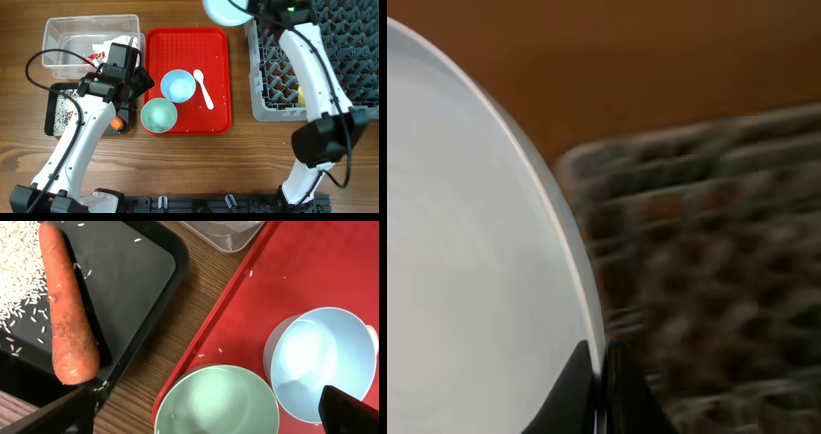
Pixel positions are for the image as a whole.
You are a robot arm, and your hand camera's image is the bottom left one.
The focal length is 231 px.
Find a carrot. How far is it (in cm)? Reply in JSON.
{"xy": [67, 309], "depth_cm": 20.2}
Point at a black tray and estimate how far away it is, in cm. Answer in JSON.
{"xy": [136, 272], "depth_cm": 23.5}
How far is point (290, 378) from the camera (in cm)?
27.5
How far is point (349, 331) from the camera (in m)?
0.251
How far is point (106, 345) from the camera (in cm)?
23.6
